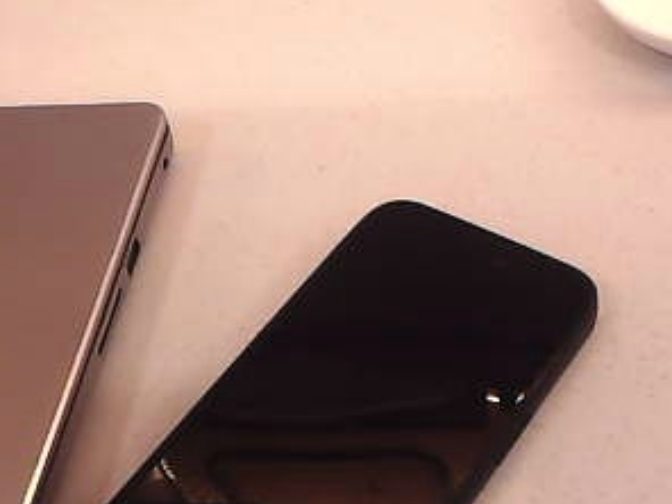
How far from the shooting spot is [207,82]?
1.353 ft

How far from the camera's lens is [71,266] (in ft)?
1.06

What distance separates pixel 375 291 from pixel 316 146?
0.275ft

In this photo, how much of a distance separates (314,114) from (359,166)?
0.114 feet

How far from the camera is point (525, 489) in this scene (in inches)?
10.80

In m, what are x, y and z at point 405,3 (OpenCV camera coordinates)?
(0.029, -0.103, 0.428)

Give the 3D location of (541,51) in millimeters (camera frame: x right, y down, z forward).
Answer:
(78, -76, 394)

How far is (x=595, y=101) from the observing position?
37.1 centimetres

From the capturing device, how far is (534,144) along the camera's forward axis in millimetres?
361

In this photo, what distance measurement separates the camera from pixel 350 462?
27.5 cm

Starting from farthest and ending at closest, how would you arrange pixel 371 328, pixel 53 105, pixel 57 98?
1. pixel 57 98
2. pixel 53 105
3. pixel 371 328

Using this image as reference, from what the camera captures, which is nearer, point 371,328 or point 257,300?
point 371,328

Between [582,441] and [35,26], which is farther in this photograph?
[35,26]

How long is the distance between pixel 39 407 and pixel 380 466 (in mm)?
97

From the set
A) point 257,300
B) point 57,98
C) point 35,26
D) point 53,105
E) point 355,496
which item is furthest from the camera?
point 35,26

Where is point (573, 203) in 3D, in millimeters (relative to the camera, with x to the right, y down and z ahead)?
(78, -16, 340)

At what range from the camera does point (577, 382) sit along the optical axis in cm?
29.4

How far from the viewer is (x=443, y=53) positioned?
15.84 inches

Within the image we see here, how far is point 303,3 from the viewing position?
43.9 cm

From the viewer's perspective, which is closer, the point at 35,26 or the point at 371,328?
the point at 371,328

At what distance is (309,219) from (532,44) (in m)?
0.12

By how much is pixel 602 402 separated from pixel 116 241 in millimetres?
157

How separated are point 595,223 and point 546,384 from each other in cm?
7.0
